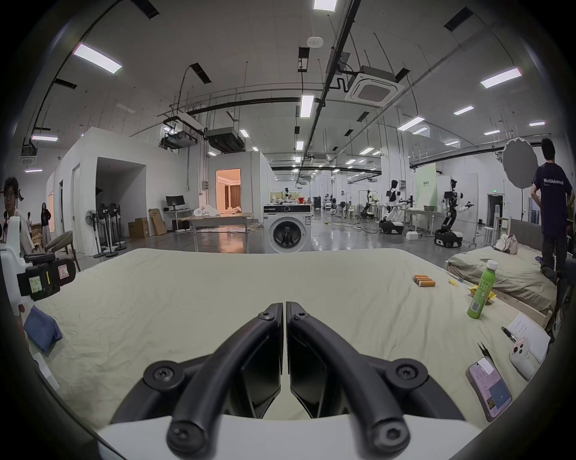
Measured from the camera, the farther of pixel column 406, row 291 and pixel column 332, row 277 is pixel column 332, row 277.
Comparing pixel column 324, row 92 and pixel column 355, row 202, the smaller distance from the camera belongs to pixel column 324, row 92.
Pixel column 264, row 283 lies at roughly 63 centimetres from the camera.
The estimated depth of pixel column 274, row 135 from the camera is 804 centimetres.
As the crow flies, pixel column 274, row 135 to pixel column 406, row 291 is 923 centimetres.
